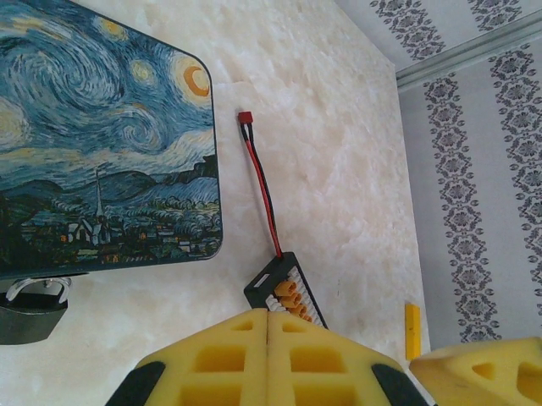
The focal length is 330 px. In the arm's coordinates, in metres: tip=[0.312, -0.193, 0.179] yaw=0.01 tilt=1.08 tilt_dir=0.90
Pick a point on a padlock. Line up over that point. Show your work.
Padlock: pixel (30, 316)
Where the gripper would land: (58, 315)
Offset right in the image ≈ -0.021 m
Offset up in the image ≈ 0.000 m
Image right, in the arm's axes = (cos(yaw), sin(yaw)) = (cos(0.01), sin(0.01)) = (1.000, 0.010)
Image up, in the arm's axes = (-sin(yaw), cos(yaw)) = (-0.010, 1.000)
Move = offset right * image right + offset up * image up = -0.021 * (1.000, 0.010) + 0.000 * (-0.010, 1.000) = (-0.021, 0.000) m
Target = tip + move = (0.312, -0.193) + (-0.021, 0.000) = (0.291, -0.193) m
Length of the move = sqrt((-0.021)^2 + 0.000^2) = 0.021 m
Lined up already (within 0.02 m)? 0.021 >= 0.02, so no
